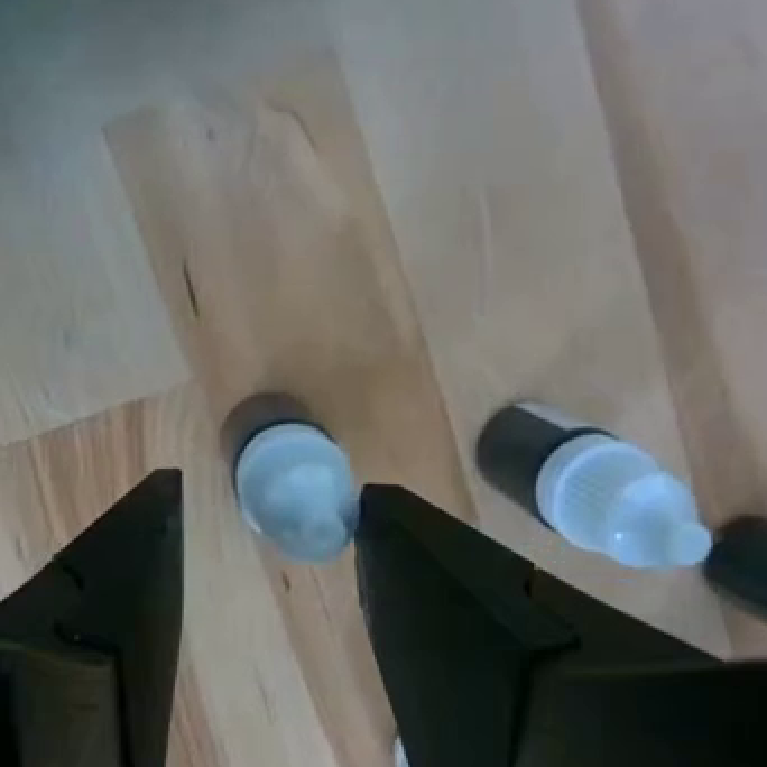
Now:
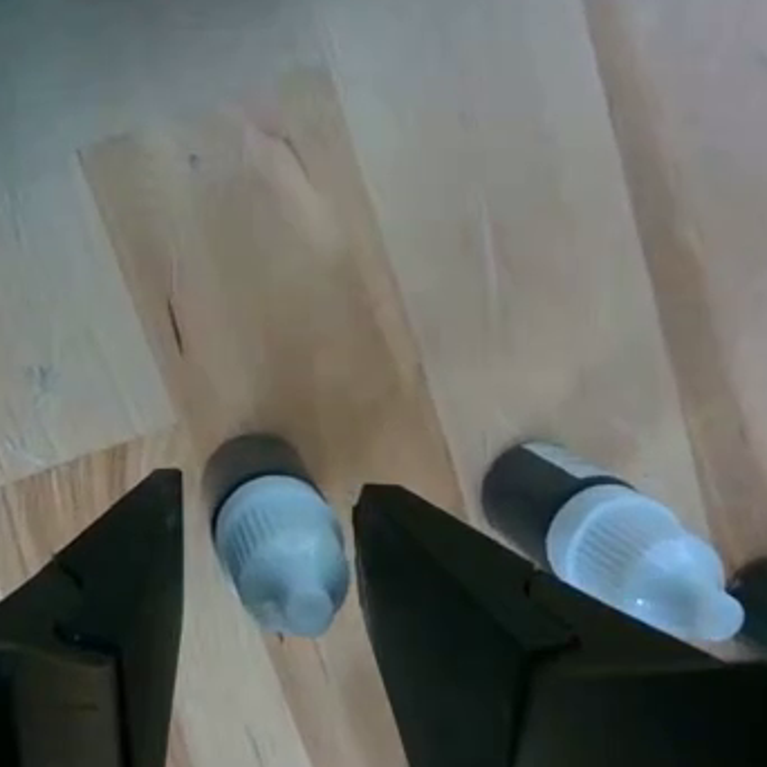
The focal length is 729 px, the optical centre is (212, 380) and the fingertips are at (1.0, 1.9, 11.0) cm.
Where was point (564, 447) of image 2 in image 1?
[554, 406]
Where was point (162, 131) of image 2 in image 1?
[182, 107]
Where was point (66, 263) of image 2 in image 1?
[89, 232]
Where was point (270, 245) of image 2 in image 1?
[280, 216]
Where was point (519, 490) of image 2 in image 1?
[511, 442]
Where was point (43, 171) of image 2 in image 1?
[67, 147]
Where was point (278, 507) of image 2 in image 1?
[293, 450]
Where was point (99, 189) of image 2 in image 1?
[122, 163]
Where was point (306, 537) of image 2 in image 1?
[321, 472]
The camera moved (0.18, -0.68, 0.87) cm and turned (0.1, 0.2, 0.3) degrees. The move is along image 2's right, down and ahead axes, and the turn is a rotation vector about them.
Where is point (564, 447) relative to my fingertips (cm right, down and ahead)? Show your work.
Same point in image 1: (554, 406)
Lens distortion: small
Corrected for the turn = (554, 406) rotated by (-0.1, -0.2, -0.3) degrees = (551, 405)
Disparity in y = 405 − 447 = -42 px
Pixels from centre = 405 − 380 = 25 px
Depth = (focal length × move down − pixels from centre × move ahead) ÷ disparity = (729 × (-0.68) − 25 × 0.87) ÷ (-42) = (-495.72 − 21.75) ÷ (-42) = -517.47 ÷ (-42) = 12.3 cm
Right of the camera = (x − centre x) × depth ÷ focal length = (564 − 212) × 12.3 ÷ 729 = 5.9 cm
Down from the camera = (y − centre y) × depth ÷ focal length = (447 − 380) × 12.3 ÷ 729 = 1.1 cm
From the fingertips = (right, down, depth) − fingertips = (5.9, 1.1, 12.3) − (1.0, 1.9, 11.0) = (4.9, -0.8, 1.3) cm
If I closed now, would that point be between the fingertips? no
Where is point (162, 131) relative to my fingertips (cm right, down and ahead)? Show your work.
Same point in image 1: (182, 107)
Lens distortion: small
Corrected for the turn = (182, 107) rotated by (-0.1, -0.2, -0.3) degrees = (178, 109)
Disparity in y = 109 − 131 = -22 px
Pixels from centre = 109 − 380 = -271 px
Depth = (focal length × move down − pixels from centre × move ahead) ÷ disparity = (729 × (-0.68) − (-271) × 0.87) ÷ (-22) = (-495.72 − (-235.77)) ÷ (-22) = -259.95 ÷ (-22) = 11.8 cm
Right of the camera = (x − centre x) × depth ÷ focal length = (162 − 212) × 11.8 ÷ 729 = -0.8 cm
Down from the camera = (y − centre y) × depth ÷ focal length = (131 − 380) × 11.8 ÷ 729 = -4.0 cm
From the fingertips = (right, down, depth) − fingertips = (-0.8, -4.0, 11.8) − (1.0, 1.9, 11.0) = (-1.8, -5.9, 0.8) cm
If I closed now, would that point be between the fingertips? no
